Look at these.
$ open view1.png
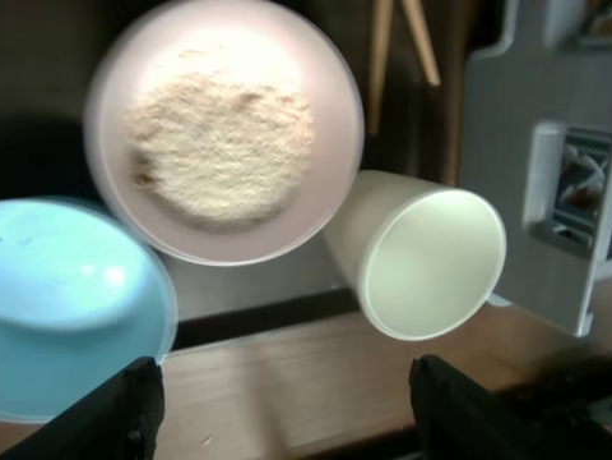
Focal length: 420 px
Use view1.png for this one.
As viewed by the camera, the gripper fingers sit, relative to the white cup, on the left.
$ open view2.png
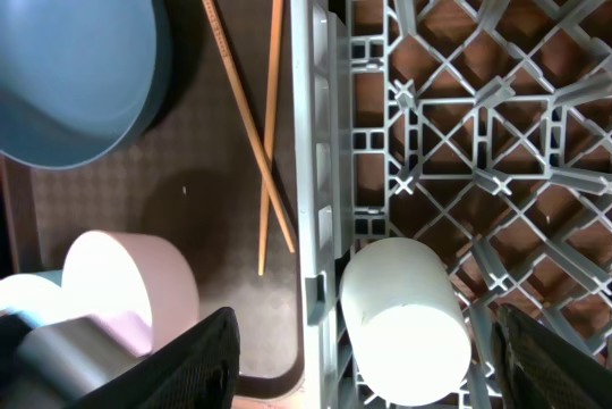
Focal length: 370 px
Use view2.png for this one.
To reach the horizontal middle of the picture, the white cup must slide left.
